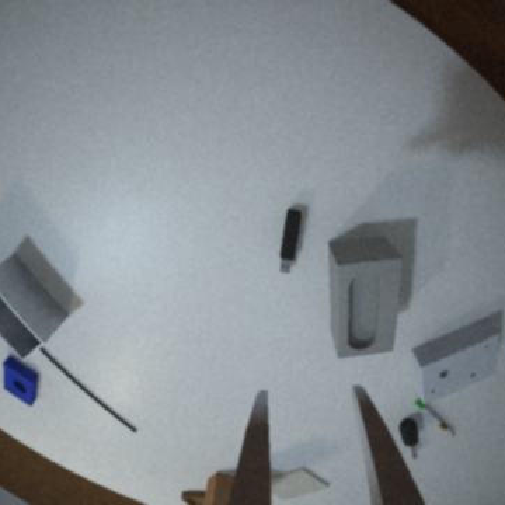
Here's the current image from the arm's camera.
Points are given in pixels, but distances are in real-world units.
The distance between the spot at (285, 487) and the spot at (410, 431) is 22.0 cm.
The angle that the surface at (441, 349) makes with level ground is 89°.
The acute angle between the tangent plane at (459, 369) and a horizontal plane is 0°.
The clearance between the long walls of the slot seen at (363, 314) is 2.4 cm.
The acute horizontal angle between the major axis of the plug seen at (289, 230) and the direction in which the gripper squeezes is 83°.
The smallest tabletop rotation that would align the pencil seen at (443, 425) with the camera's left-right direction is 44°.
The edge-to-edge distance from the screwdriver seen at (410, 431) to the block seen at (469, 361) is 5.4 cm.
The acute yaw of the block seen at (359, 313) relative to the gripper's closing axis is 82°.
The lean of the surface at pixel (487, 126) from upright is 90°.
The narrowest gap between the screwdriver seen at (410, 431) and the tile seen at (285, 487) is 13.8 cm.
